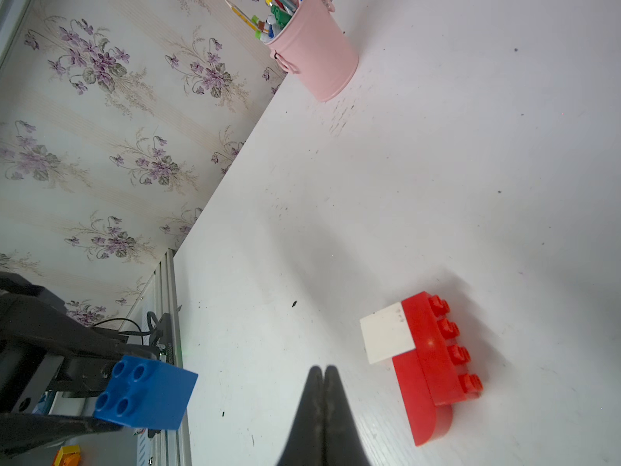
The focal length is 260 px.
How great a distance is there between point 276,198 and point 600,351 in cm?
36.5

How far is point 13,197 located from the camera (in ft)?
1.76

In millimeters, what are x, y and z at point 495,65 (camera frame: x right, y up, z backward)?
(173, 145, -238)

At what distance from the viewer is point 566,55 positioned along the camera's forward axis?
0.20 meters

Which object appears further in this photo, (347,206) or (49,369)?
(347,206)

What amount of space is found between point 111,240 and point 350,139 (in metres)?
0.63

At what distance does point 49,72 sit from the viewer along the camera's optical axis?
0.48 m

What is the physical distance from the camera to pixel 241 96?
0.64 meters

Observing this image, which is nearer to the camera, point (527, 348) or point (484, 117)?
point (527, 348)

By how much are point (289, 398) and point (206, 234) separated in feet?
1.27

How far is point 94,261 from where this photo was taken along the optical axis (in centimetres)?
65.3

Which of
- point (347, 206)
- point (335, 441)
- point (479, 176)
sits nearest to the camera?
point (335, 441)

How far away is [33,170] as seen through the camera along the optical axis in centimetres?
53.1

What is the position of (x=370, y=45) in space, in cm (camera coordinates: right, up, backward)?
(9.1, 26.3, -39.0)

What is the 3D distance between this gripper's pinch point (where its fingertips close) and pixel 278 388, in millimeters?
213

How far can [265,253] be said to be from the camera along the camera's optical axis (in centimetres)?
38.3

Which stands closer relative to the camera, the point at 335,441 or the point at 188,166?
the point at 335,441

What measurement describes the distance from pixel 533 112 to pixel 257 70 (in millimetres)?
591

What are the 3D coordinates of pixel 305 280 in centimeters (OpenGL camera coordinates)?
(-0.5, -5.2, -30.7)

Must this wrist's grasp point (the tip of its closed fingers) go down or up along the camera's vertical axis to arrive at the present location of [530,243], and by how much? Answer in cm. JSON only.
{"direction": "up", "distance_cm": 4.4}

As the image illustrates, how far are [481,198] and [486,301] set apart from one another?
0.08 metres

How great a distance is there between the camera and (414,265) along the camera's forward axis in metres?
0.22

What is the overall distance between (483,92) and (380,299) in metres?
0.20

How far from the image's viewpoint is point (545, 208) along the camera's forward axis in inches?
6.88

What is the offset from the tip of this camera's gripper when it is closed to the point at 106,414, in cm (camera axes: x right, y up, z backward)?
(-11.5, -4.2, -5.1)

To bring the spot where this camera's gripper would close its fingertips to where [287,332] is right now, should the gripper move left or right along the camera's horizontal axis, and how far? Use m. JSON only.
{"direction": "left", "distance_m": 0.029}

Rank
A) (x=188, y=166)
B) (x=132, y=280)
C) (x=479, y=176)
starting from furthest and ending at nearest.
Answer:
(x=132, y=280) > (x=188, y=166) > (x=479, y=176)
